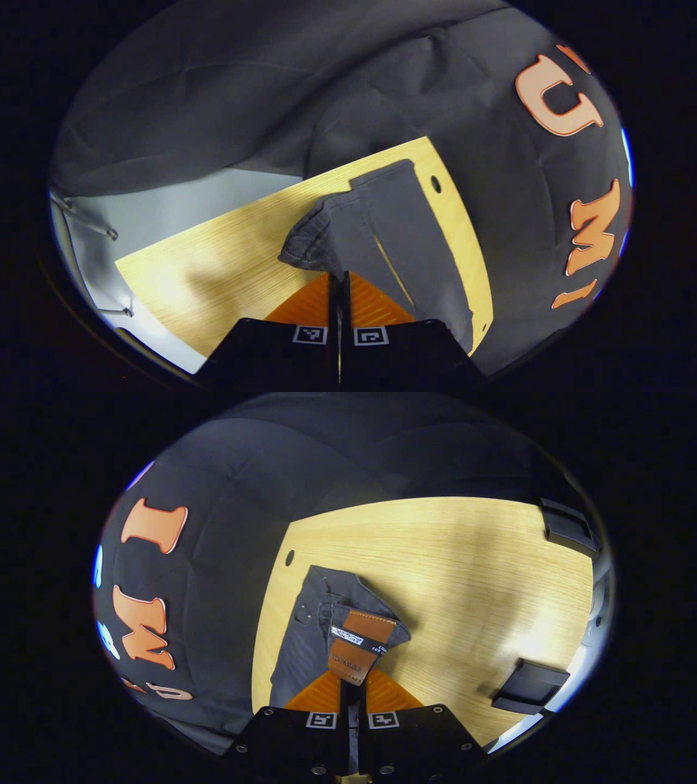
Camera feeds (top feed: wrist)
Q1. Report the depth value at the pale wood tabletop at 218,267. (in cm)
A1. Depth: 14.5cm.

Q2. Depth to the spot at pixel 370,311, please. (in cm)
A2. About 8.1cm.

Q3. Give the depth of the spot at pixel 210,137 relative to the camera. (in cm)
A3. It's about 52.5cm away.

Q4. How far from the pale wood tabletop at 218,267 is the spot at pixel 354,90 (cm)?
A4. 74.2cm or so.

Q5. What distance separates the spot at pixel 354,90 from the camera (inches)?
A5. About 25.1in from the camera.

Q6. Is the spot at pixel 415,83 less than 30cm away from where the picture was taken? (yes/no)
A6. No.

